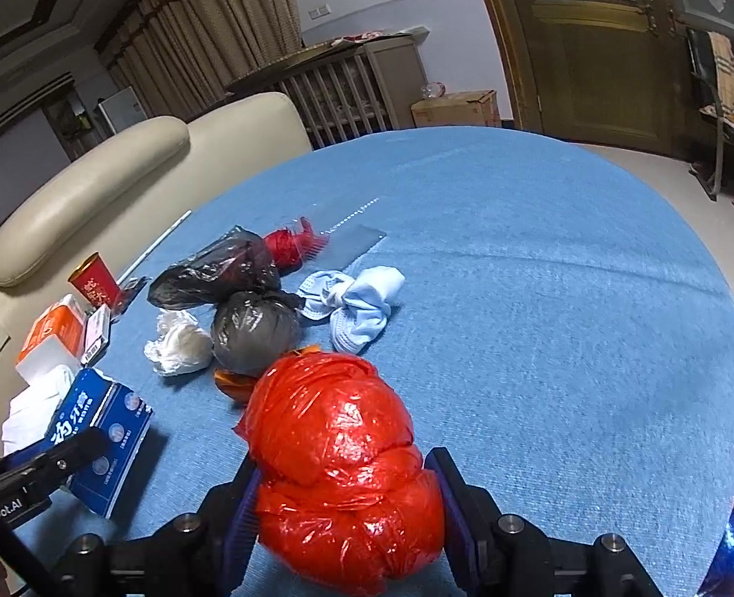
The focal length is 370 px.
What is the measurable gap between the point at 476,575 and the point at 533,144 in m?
0.546

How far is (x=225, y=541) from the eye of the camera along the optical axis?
0.205 ft

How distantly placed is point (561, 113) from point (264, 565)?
2.723 m

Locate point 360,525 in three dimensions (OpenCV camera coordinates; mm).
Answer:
(-1, 55, 76)

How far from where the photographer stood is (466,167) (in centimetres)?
44.2

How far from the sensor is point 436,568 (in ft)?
0.405

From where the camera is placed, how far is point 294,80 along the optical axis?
200.3cm

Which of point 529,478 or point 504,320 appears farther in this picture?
point 504,320

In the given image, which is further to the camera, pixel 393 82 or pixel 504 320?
pixel 393 82

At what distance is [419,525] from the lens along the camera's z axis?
7.9 centimetres

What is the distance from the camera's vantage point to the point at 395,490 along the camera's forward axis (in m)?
0.085

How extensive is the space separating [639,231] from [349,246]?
0.919ft

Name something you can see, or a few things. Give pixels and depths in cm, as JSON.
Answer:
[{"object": "crumpled red plastic bag", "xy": [343, 460], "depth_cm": 8.8}]

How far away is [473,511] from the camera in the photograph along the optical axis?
0.250 feet

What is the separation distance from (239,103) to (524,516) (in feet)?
3.492

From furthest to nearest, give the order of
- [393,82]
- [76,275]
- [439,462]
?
1. [393,82]
2. [76,275]
3. [439,462]

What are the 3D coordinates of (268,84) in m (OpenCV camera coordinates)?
(-0.610, -1.454, 2.062)

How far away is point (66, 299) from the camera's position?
16.46 inches
